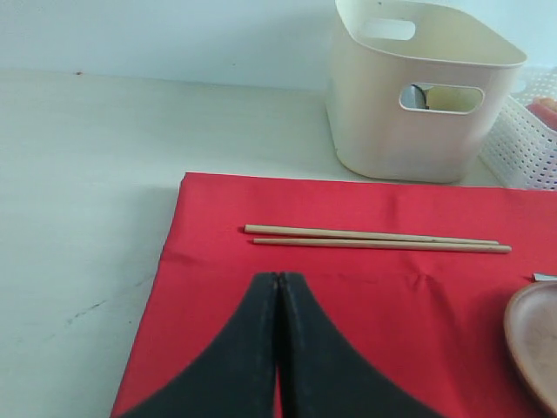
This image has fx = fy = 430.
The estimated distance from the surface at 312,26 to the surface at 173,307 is forty-six centimetres.
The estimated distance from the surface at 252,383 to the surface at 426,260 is thirty-three centimetres.
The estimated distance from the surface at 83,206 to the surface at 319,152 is twenty-seven centimetres.
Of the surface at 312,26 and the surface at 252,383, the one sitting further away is the surface at 312,26.
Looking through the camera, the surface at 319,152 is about fifty-two centimetres away.
